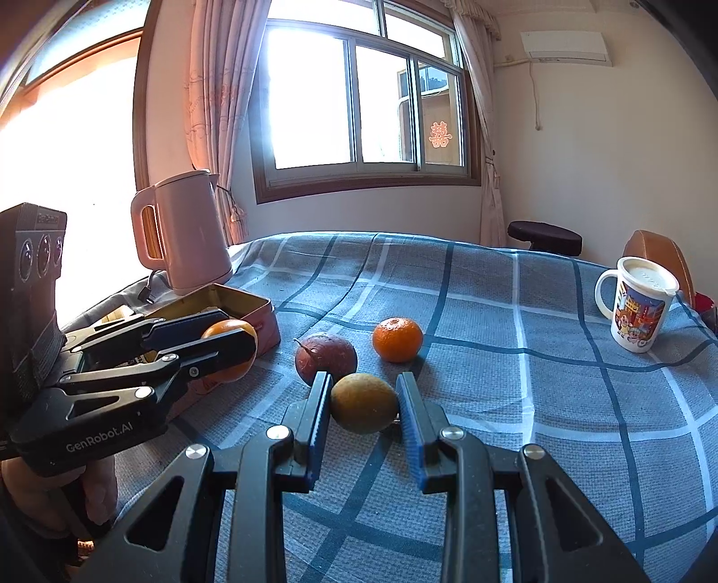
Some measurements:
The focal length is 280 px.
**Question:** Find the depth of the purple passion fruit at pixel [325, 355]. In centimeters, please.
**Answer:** 20.8 cm, roughly.

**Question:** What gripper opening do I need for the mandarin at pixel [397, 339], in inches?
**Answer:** Best guess: 1.9 in.

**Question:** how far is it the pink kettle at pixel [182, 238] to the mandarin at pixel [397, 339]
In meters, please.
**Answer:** I'd say 0.435 m.

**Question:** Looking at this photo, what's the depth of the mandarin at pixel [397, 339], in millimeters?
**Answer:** About 248 mm.

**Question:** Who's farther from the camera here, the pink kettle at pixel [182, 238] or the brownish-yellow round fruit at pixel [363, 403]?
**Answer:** The more distant is the pink kettle.

